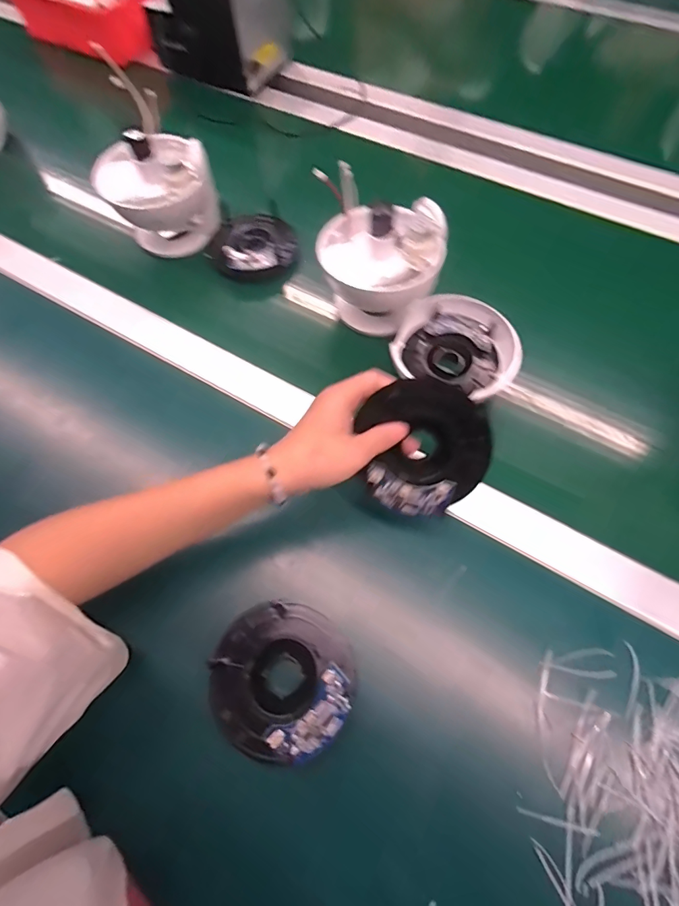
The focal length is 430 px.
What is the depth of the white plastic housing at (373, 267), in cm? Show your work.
Opposite edges: (381, 209), (381, 337)
Actual size: about 13.2 cm
Apparent size = 337 - 209 = 128 px
Distance from the camera = focal length * actual size / apparent size = 430 * 13.2 / 128 = 44.3 cm
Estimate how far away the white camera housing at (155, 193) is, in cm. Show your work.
Opposite edges: (90, 183), (214, 183)
Actual size: about 14.4 cm
Apparent size = 214 - 90 = 124 px
Distance from the camera = focal length * actual size / apparent size = 430 * 14.4 / 124 = 49.9 cm
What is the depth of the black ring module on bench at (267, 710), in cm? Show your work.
Opposite edges: (283, 601), (283, 765)
Actual size: about 12.4 cm
Apparent size = 765 - 601 = 164 px
Distance from the camera = focal length * actual size / apparent size = 430 * 12.4 / 164 = 32.5 cm
